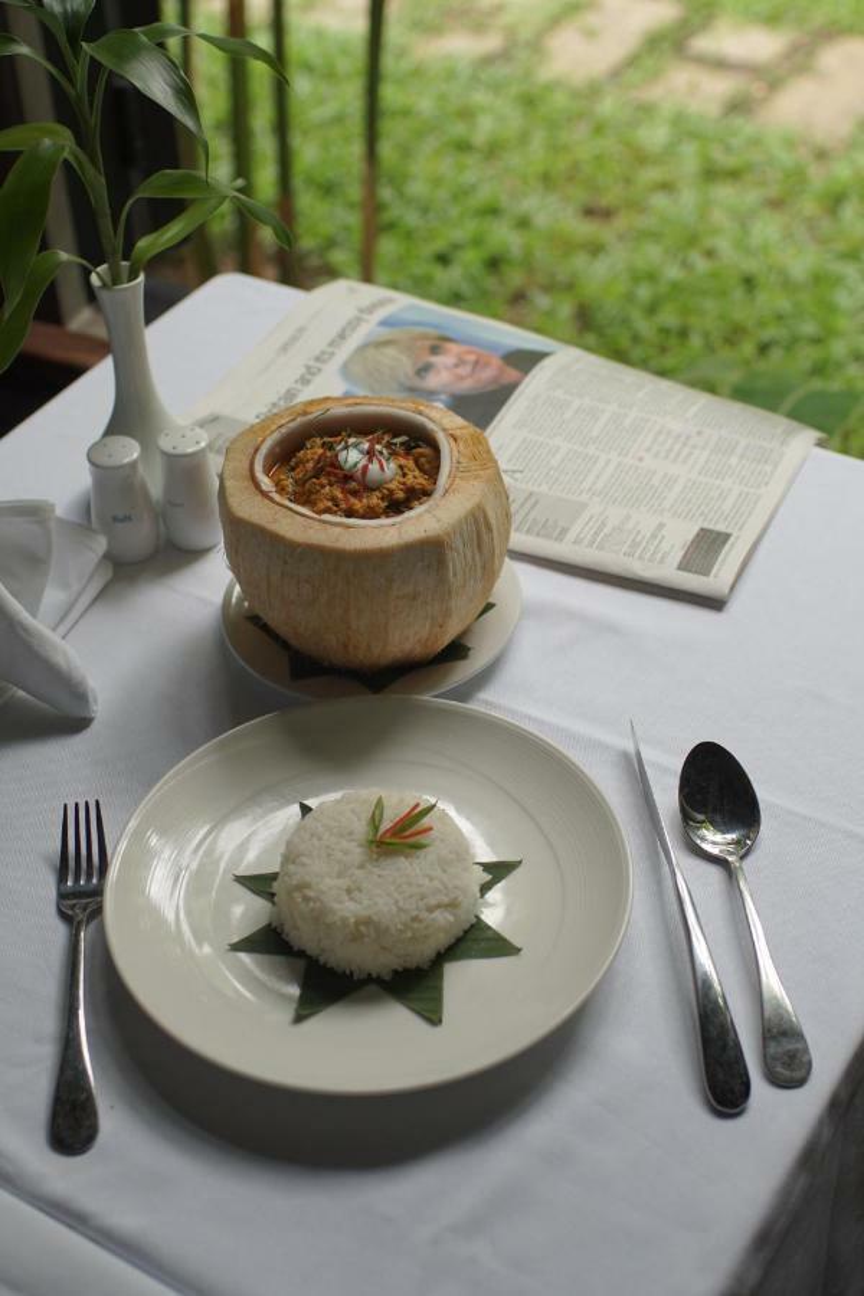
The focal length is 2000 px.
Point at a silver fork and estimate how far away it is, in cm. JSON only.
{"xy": [77, 1054], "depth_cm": 92.7}
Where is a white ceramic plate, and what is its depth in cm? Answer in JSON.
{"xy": [251, 835], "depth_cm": 101.1}
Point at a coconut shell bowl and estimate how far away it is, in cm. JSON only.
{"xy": [366, 558], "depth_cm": 103.8}
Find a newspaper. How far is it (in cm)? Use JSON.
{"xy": [545, 431], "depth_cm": 134.4}
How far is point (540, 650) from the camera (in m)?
1.163
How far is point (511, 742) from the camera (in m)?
1.044
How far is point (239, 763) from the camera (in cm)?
104.0
